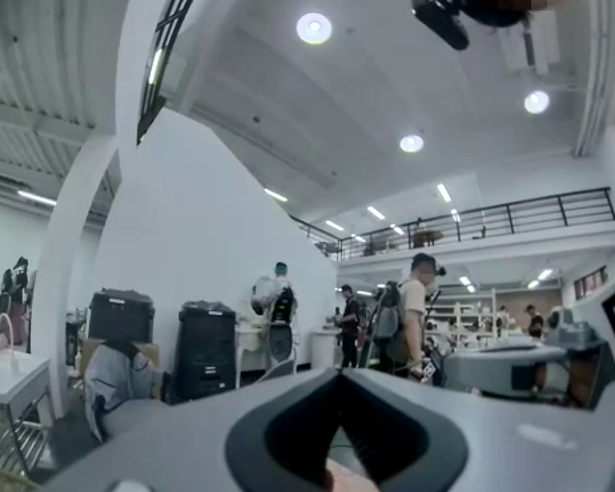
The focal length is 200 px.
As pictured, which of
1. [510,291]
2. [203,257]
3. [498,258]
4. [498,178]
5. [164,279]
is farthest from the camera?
[510,291]

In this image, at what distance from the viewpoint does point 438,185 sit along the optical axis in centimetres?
582.8

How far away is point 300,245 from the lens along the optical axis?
3.748m

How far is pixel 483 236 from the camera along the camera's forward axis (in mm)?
4192

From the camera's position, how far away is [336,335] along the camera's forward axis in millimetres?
3269

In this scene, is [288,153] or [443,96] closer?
[443,96]

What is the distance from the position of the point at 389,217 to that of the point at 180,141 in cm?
764.0

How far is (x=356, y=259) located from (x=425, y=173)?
3.574 meters

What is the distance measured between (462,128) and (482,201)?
3180 mm

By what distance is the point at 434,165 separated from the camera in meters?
5.251

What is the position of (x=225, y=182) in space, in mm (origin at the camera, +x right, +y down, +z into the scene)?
(-1226, -953, 2925)

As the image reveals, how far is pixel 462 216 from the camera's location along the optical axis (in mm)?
4518

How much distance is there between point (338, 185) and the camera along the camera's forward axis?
23.521ft

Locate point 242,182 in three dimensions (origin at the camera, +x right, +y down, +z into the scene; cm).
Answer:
(-102.6, -100.6, 313.3)

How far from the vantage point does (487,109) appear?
3199 mm

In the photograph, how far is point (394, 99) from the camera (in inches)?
156.48

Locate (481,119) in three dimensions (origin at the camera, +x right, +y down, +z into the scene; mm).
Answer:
(4079, -3316, 3471)

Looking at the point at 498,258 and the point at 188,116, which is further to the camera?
the point at 188,116

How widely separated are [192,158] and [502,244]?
19.246ft

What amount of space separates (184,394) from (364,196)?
7407mm

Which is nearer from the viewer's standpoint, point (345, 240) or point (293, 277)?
point (293, 277)

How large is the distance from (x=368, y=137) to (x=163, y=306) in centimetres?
591.1

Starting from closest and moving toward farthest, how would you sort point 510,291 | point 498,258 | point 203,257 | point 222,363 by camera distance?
point 222,363, point 203,257, point 498,258, point 510,291
